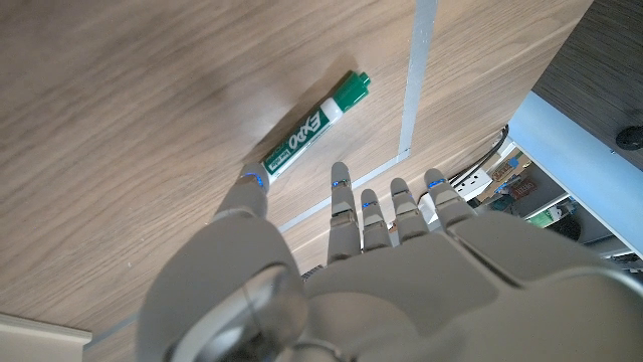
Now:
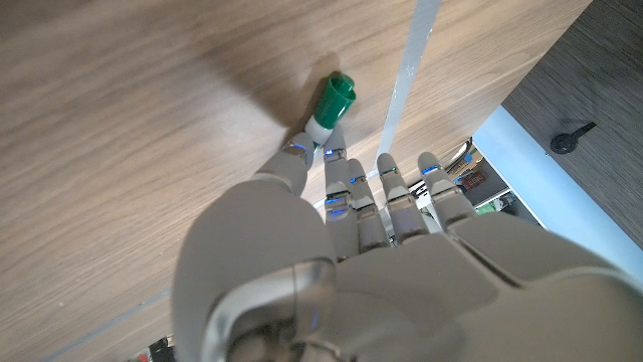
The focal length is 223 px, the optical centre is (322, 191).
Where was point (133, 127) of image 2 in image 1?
[189, 84]
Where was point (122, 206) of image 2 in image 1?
[178, 165]
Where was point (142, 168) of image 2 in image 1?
[194, 126]
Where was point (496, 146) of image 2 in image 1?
[545, 147]
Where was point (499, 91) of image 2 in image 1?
[532, 65]
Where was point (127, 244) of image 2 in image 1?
[180, 208]
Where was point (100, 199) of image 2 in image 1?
[163, 155]
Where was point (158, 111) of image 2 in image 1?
[207, 70]
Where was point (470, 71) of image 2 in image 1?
[491, 40]
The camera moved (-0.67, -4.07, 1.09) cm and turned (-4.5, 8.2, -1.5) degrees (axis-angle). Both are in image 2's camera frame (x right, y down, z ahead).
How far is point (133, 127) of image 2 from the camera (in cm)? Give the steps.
In image 1: (189, 84)
Lens distortion: small, but non-square pixels can throw off triangulation
Estimated depth ~ 9.8 cm
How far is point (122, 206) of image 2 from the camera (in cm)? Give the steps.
In image 1: (178, 165)
Lens distortion: small
Corrected for the turn = (178, 165) rotated by (4.5, -8.2, 1.5) degrees = (126, 138)
Parallax in y = 138 - 206 = -68 px
Pixels from centre = 138 - 191 = -53 px
Depth = (focal length * move down - pixels from centre * move ahead) / parallax = (223 * (-4.07) - (-53) * 1.09) / (-68) = (-907.61 - (-57.77)) / (-68) = -849.84 / (-68) = 12.5 cm
